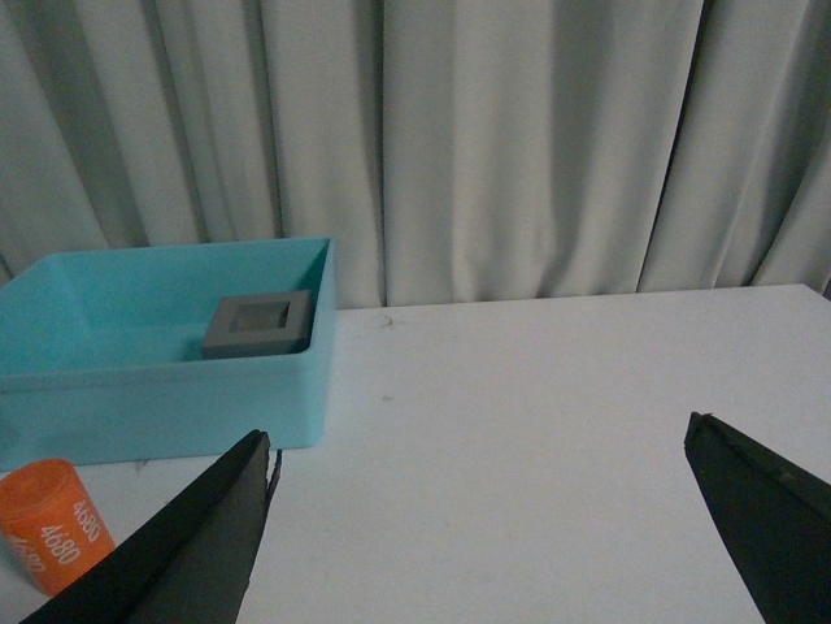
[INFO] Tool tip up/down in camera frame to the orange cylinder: down
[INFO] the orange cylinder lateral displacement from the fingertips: left 0.225 m
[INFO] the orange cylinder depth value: 0.306 m
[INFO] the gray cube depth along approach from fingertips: 0.329 m
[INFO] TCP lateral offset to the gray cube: left 0.143 m
